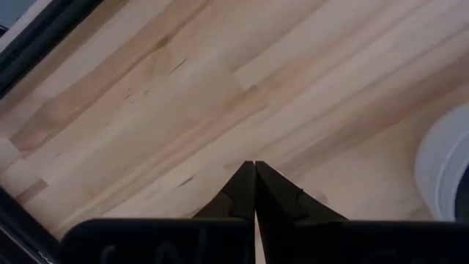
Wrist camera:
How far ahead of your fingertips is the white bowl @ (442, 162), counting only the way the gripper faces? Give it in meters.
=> About 0.078 m, forward only.
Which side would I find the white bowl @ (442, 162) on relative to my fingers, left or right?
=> That's right.
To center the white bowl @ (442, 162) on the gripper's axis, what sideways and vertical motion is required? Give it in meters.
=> The gripper should go 0.159 m right and 0.032 m down.
